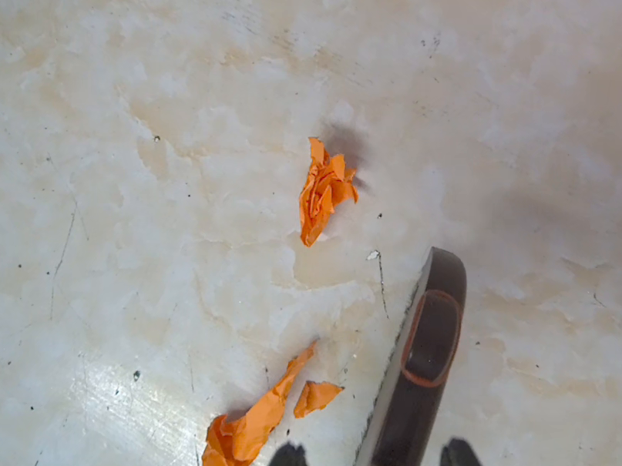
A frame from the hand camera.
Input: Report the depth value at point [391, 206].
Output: 29.2 centimetres
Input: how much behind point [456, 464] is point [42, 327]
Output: 23.9 centimetres
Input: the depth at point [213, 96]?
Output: 31.3 centimetres
